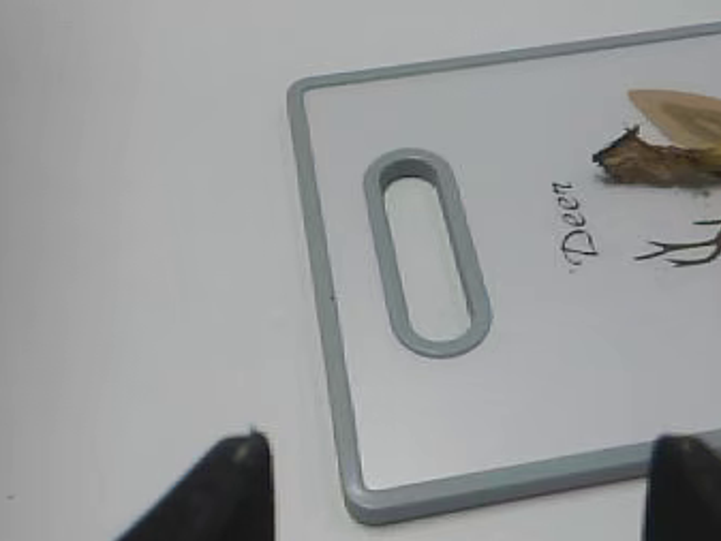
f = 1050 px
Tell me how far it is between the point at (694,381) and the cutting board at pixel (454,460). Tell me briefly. Close to 3.7 inches.
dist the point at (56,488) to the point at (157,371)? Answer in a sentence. It comes to 2.1 inches.
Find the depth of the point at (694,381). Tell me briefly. Roughly 15.1 inches from the viewpoint.
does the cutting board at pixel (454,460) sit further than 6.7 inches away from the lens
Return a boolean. true
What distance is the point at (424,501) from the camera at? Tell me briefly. Close to 14.1 inches.
